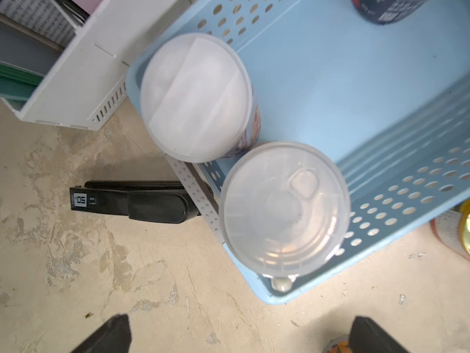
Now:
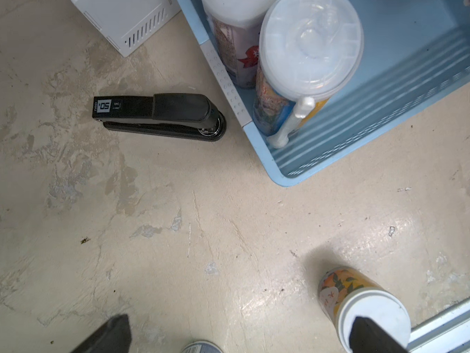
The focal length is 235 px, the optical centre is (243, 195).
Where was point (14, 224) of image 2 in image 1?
[22, 302]
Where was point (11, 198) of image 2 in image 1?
[14, 278]
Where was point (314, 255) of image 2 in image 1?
[317, 325]
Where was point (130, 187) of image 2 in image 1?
[123, 264]
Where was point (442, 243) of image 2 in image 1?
[460, 310]
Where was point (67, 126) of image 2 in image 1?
[52, 207]
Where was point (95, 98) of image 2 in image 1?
[71, 190]
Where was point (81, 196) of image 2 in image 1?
[78, 274]
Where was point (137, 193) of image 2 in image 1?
[131, 270]
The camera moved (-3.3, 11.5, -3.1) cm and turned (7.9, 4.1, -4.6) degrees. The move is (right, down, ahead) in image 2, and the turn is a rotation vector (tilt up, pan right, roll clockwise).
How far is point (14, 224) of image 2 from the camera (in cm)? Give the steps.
Same point in image 1: (22, 302)
Lens distortion: small, but non-square pixels can throw off triangulation
Depth by eye ≈ 30.5 cm
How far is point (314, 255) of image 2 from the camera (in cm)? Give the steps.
Same point in image 1: (317, 325)
Lens distortion: small, but non-square pixels can throw off triangulation
Depth by eye ≈ 28.8 cm
